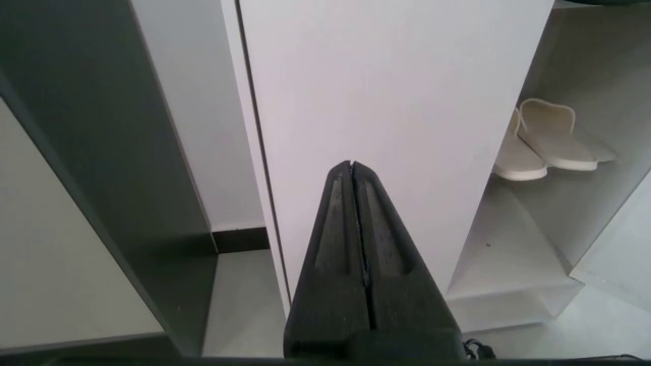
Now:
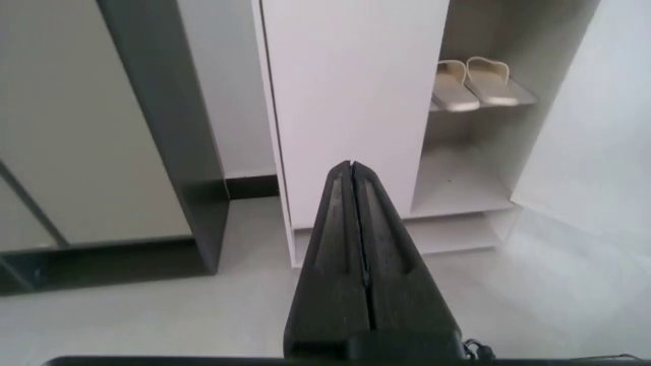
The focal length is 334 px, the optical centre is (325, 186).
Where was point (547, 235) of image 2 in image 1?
[605, 306]
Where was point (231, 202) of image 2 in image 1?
[220, 256]
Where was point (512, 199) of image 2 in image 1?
[571, 275]
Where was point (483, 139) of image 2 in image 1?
[526, 189]
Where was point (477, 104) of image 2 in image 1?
[545, 170]
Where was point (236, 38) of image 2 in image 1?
[220, 71]
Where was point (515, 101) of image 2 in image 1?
[593, 165]
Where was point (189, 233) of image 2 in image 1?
[160, 329]
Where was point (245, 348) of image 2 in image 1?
out of view
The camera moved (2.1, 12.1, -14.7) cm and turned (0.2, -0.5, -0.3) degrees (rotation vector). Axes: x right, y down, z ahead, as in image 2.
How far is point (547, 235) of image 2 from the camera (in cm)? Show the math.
In image 1: (605, 306)
Lens distortion: small
Without the rotation = (605, 306) rotated by (-0.2, 0.5, 0.3) degrees = (610, 310)
Disparity in y = 310 - 235 = 75 px
Pixels from centre = 310 - 186 = 124 px
Depth = (focal length × move down - pixels from centre × move ahead) / disparity = (334 × 12.1 - 124 × (-14.7)) / 75 = (4041.4 - (-1822.8)) / 75 = 5864.2 / 75 = 78.2 cm
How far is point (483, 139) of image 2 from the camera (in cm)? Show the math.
In image 1: (526, 189)
Lens distortion: small
Without the rotation = (526, 189) rotated by (-0.2, 0.5, 0.3) degrees = (530, 191)
Disparity in y = 191 - 139 = 52 px
Pixels from centre = 191 - 186 = 5 px
Depth = (focal length × move down - pixels from centre × move ahead) / disparity = (334 × 12.1 - 5 × (-14.7)) / 52 = (4041.4 - (-73.5)) / 52 = 4114.9 / 52 = 79.1 cm
